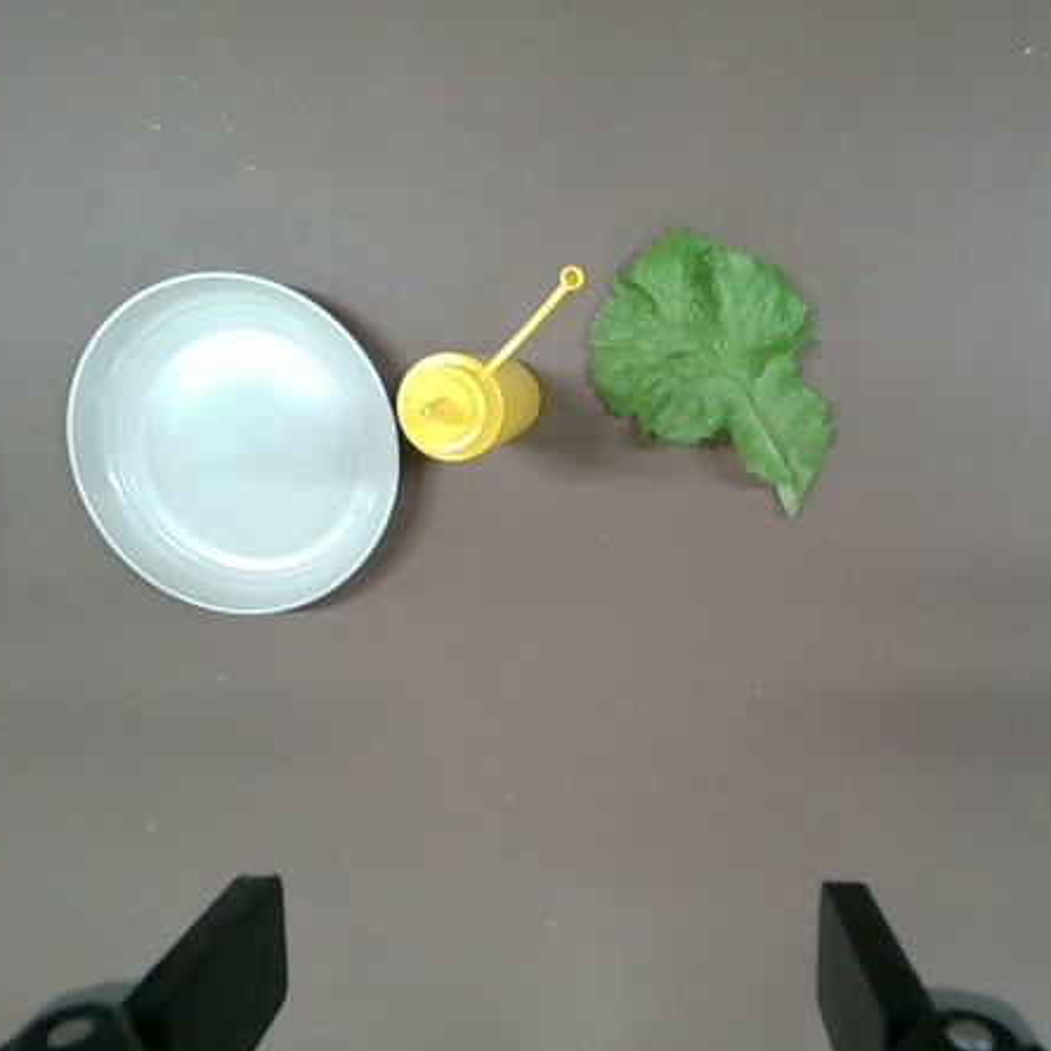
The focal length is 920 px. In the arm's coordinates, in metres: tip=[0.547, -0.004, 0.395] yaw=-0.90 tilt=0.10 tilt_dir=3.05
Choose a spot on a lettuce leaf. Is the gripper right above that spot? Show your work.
Lettuce leaf: at (700, 324)
Spot straight below the gripper: (639, 547)
Offset right in the picture: about 0.036 m
Offset up in the picture: about 0.129 m
Picture right, in the arm's axes = (cos(yaw), sin(yaw)) = (cos(-0.90), sin(-0.90)) = (0.622, -0.783)
Picture up, in the arm's axes = (-sin(yaw), cos(yaw)) = (0.783, 0.622)
Move = offset right * picture right + offset up * picture up = 0.036 * (0.622, -0.783) + 0.129 * (0.783, 0.622) = (0.123, 0.052) m
Target = tip + move = (0.547, -0.004) + (0.123, 0.052) = (0.670, 0.048) m
Length of the move = sqrt(0.123^2 + 0.052^2) = 0.134 m
Lined up (within 0.02 m)? 0.134 >= 0.02, so no
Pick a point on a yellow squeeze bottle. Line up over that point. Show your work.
Yellow squeeze bottle: at (464, 402)
Spot straight below the gripper: (639, 547)
Offset right in the picture: about -0.068 m
Offset up in the picture: about 0.088 m
Picture right, in the arm's axes = (cos(yaw), sin(yaw)) = (cos(-0.90), sin(-0.90)) = (0.622, -0.783)
Picture up, in the arm's axes = (-sin(yaw), cos(yaw)) = (0.783, 0.622)
Move = offset right * picture right + offset up * picture up = -0.068 * (0.622, -0.783) + 0.088 * (0.783, 0.622) = (0.027, 0.108) m
Target = tip + move = (0.547, -0.004) + (0.027, 0.108) = (0.574, 0.104) m
Length of the move = sqrt(0.027^2 + 0.108^2) = 0.111 m
Lined up before the move (within 0.02 m)? 0.111 >= 0.02, so no
